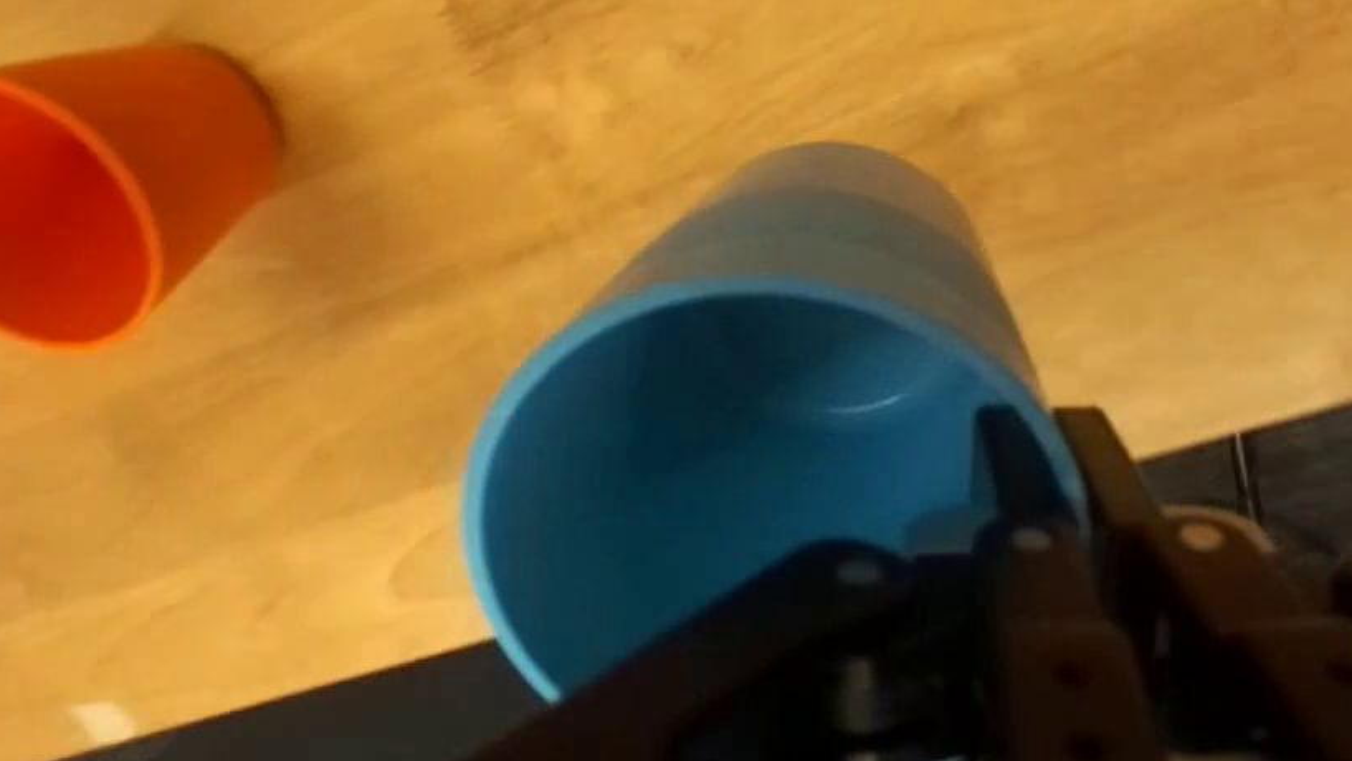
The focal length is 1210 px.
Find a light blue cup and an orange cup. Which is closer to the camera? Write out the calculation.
Light blue cup: pixel (731, 422), depth ≈ 21.9 cm
Orange cup: pixel (40, 232), depth ≈ 36.4 cm
Depths: 21.9 < 36.4
Closer: light blue cup
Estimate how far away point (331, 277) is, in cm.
41.3
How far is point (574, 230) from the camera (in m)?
0.394
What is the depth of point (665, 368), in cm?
20.5
